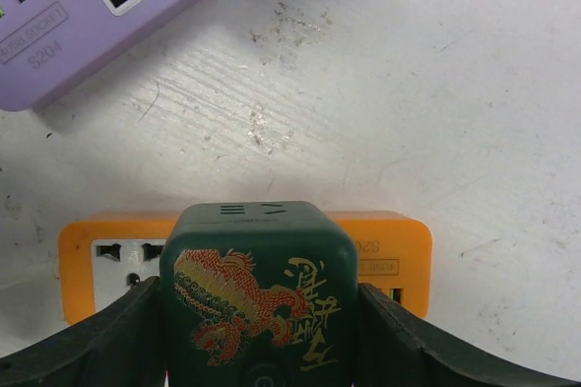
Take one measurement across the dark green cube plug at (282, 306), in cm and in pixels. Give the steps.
Real size ≈ 5.2 cm
Edge pixels: (164, 310), (356, 304)
Size in pixels = √((356 - 164)² + (310 - 304)²) = 192 px
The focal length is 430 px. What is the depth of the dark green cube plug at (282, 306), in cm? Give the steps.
Depth = focal length × real size / size in pixels = 430 × 5.2 / 192 = 11.6 cm
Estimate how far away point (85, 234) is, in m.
0.177
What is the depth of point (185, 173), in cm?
20.7
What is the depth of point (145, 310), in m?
0.113
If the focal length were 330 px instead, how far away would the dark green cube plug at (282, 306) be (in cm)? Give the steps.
Depth = focal length × real size / size in pixels = 330 × 5.2 / 192 = 8.9 cm
